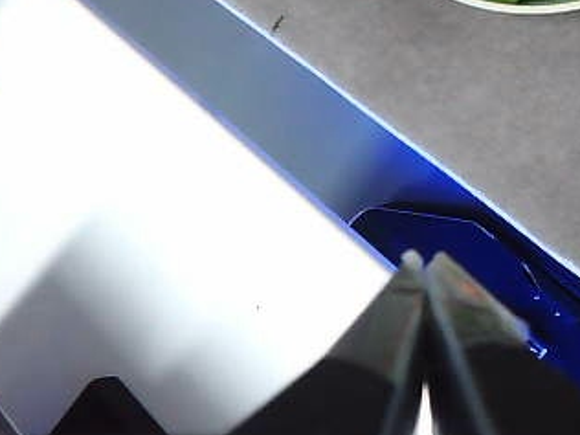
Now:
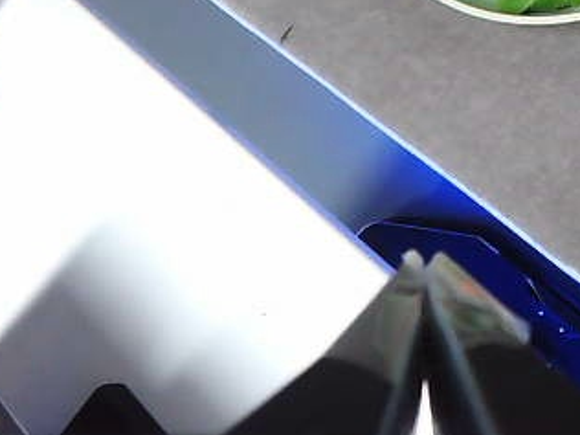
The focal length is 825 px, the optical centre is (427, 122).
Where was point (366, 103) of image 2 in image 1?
[359, 94]
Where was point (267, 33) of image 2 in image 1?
[258, 23]
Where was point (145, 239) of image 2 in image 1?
[137, 232]
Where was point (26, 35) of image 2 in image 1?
[13, 25]
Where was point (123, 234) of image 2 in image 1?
[114, 227]
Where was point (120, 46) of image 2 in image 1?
[108, 36]
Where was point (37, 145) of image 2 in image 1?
[26, 138]
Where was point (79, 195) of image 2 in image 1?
[69, 188]
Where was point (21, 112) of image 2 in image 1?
[9, 104]
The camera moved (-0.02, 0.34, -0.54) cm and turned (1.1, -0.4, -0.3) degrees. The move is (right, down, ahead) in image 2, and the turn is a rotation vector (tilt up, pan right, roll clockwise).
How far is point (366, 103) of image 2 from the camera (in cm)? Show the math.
Match in image 1: (359, 94)
Lens distortion: small
Without the rotation = (359, 94) rotated by (-1.1, 0.4, 0.3) degrees = (365, 110)
Shift in y = 110 - 103 = 7 px, too small to triangulate
Depth ≈ 40.6 cm
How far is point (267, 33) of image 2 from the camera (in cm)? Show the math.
Match in image 1: (258, 23)
Lens distortion: small
Without the rotation = (258, 23) rotated by (-1.1, 0.4, 0.3) degrees = (265, 38)
Shift in y = 38 - 33 = 5 px, too small to triangulate
Depth ≈ 43.4 cm
